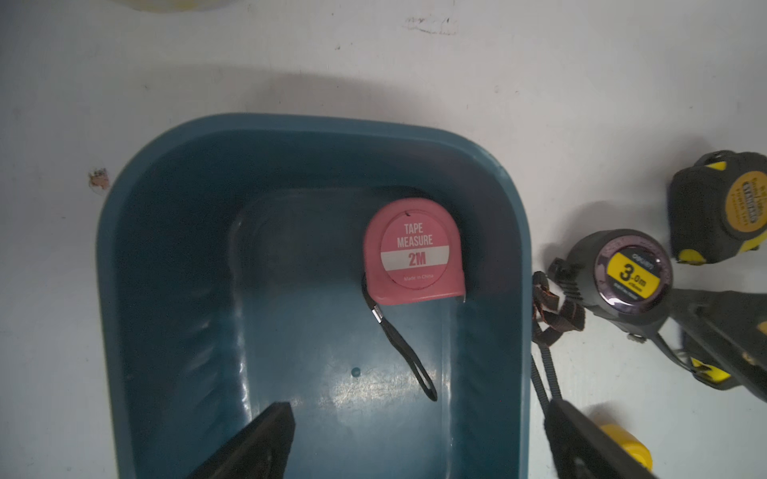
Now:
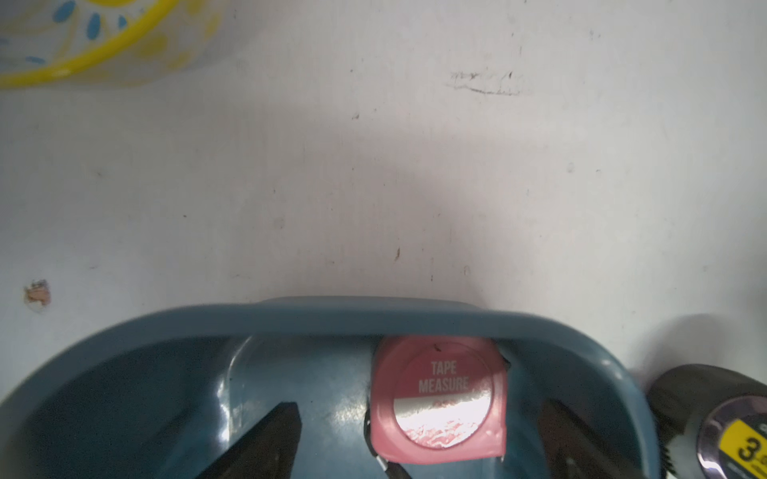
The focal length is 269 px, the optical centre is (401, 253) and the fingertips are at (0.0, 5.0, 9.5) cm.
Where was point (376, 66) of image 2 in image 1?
[351, 11]
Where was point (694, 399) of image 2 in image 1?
[591, 246]
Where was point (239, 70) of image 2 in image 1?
[249, 13]
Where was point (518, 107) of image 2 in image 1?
[455, 44]
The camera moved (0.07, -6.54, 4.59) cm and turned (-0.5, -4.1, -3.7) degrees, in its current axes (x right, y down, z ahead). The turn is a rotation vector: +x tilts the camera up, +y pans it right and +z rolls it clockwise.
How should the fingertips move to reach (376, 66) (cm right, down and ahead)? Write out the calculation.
Match in image 1: (351, 11)
Lens distortion: small, but non-square pixels can throw off triangulation
Estimated depth ~ 12.4 cm
Right of the camera ~ -1.1 cm
Down from the camera ~ -8.1 cm
Offset = (right, down, depth) - fingertips = (-1.1, -8.1, 12.4) - (0.0, 5.0, 9.5) = (-1.1, -13.1, 2.9) cm
Would the fingertips close on that exact spot? no
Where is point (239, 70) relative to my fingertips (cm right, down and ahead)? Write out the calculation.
Match in image 1: (249, 13)
Lens distortion: small, but non-square pixels can throw off triangulation
Estimated depth ~ 11.5 cm
Right of the camera ~ -7.0 cm
Down from the camera ~ -7.4 cm
Offset = (right, down, depth) - fingertips = (-7.0, -7.4, 11.5) - (0.0, 5.0, 9.5) = (-7.0, -12.4, 2.0) cm
Would the fingertips close on that exact spot? no
